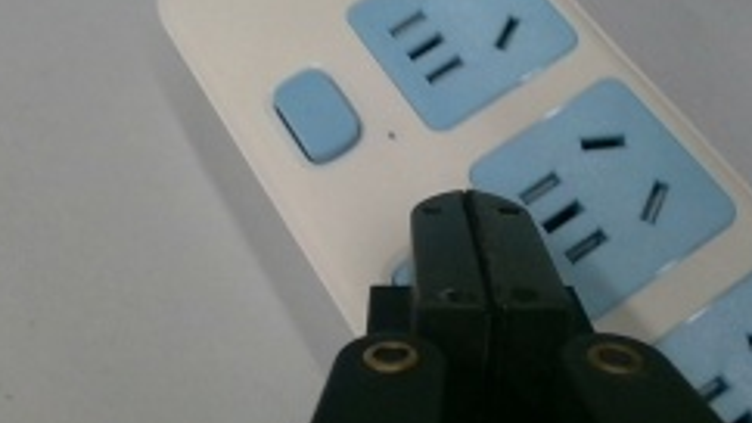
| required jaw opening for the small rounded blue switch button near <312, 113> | 0.012 m. |
